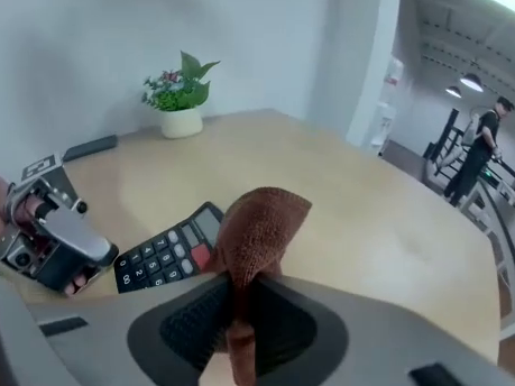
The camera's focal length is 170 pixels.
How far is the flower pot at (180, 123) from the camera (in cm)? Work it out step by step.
True span ~ 11.9 cm
Edge pixels: (160, 125), (202, 121)
Apparent span = sqrt((202 - 160)**2 + (125 - 121)**2) = 42 px
Distance from the camera = focal length * true span / apparent span = 170 * 11.9 / 42 = 48.2 cm
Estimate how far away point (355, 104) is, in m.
0.893
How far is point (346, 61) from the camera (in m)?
0.800
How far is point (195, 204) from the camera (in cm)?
26.9
